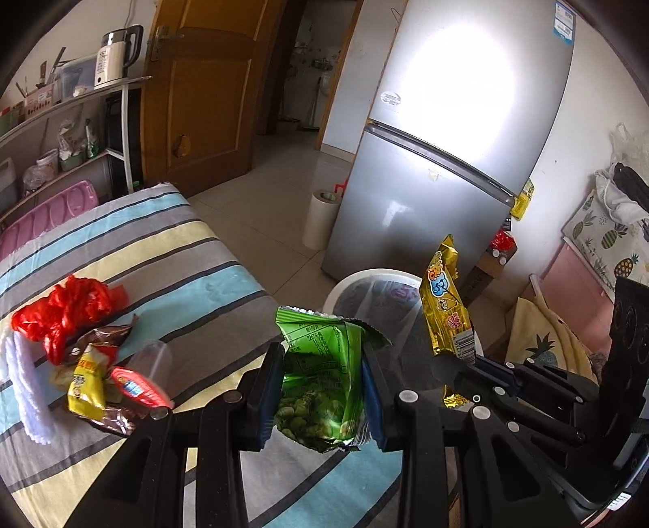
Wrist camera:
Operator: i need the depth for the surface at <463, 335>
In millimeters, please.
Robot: 133 millimeters
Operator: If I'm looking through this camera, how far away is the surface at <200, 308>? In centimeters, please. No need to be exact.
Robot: 21 centimeters
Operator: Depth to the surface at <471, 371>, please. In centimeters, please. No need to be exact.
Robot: 12 centimeters
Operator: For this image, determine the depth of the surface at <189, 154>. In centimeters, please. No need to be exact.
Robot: 106 centimeters
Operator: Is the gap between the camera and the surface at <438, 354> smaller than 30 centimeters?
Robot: yes
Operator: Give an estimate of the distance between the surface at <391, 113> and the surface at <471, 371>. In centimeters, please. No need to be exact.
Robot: 69 centimeters
